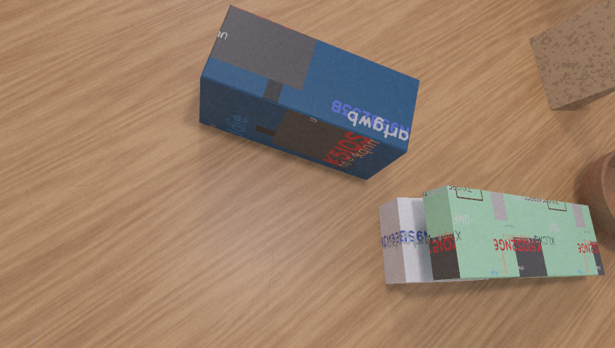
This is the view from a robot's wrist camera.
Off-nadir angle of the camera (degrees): 23
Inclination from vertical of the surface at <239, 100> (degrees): 0
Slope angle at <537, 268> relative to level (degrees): 15
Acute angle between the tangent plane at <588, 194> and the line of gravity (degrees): 15
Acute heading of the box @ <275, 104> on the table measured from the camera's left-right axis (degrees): 15
